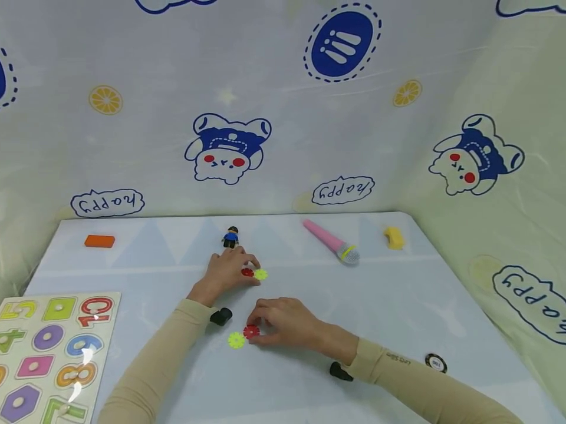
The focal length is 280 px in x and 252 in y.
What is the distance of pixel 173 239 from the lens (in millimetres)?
679

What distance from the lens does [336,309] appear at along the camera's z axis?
24.41 inches

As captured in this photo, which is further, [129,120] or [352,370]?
[129,120]

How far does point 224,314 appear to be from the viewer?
0.53m

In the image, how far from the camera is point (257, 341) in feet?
1.72

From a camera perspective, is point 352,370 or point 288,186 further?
point 288,186

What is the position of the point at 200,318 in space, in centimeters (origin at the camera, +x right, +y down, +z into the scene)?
(-14.3, 20.6, 46.5)

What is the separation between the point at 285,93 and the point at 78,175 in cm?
50.9

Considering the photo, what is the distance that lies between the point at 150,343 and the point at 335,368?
31.9 cm

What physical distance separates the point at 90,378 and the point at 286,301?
0.36 m

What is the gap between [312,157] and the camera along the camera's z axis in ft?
2.32

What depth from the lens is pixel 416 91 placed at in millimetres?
633

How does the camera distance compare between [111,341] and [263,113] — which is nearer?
[111,341]

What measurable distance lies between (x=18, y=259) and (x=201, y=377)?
0.48m

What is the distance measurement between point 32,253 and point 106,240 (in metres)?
0.16

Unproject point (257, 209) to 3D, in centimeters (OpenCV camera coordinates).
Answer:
(-7.5, -0.7, 79.7)

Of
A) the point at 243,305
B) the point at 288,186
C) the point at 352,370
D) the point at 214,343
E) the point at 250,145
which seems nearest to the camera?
the point at 352,370

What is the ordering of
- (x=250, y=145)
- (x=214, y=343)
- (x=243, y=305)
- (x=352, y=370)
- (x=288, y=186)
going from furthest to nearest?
(x=288, y=186) > (x=250, y=145) > (x=243, y=305) > (x=214, y=343) > (x=352, y=370)

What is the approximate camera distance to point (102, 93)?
48.9 centimetres

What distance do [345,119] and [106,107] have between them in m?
0.51

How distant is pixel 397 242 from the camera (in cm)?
78.2

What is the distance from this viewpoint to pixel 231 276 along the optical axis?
0.54 metres

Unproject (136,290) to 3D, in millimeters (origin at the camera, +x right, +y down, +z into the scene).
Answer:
(-314, 187, 559)
